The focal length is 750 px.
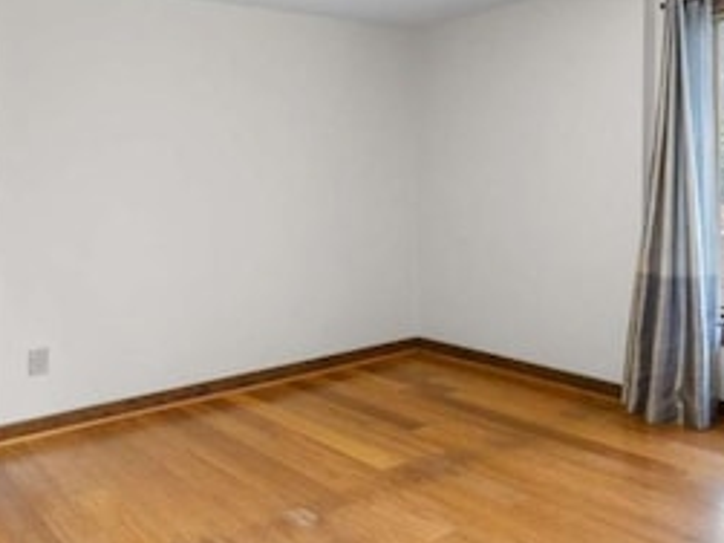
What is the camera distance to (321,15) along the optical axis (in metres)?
5.20

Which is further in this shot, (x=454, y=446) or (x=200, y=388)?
(x=200, y=388)

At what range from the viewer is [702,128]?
369cm

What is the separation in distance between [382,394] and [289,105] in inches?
79.7

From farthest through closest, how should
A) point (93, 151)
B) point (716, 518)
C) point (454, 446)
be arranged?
point (93, 151) → point (454, 446) → point (716, 518)

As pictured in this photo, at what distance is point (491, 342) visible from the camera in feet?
17.1

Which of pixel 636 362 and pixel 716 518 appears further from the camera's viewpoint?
pixel 636 362

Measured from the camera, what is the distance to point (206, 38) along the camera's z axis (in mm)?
4780

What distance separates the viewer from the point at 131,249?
469 cm

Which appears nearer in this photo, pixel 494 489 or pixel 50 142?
pixel 494 489

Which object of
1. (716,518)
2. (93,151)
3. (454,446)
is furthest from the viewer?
(93,151)

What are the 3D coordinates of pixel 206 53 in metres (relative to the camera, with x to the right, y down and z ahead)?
(-0.93, -1.38, 4.79)

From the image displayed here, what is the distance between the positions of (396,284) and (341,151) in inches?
43.7

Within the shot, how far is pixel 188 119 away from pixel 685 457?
342 centimetres

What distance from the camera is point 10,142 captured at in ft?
14.1

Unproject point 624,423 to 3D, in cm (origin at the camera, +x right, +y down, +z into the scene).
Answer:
(143, 80, 393)

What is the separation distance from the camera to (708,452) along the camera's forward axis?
344 centimetres

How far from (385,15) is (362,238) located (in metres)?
1.62

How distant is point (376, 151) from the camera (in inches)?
221

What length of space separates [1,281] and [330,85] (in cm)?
234

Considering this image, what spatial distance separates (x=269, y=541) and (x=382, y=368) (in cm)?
257

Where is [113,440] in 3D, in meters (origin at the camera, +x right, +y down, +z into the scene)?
(-1.22, 0.84, 4.26)

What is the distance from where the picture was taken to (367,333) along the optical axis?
5701mm
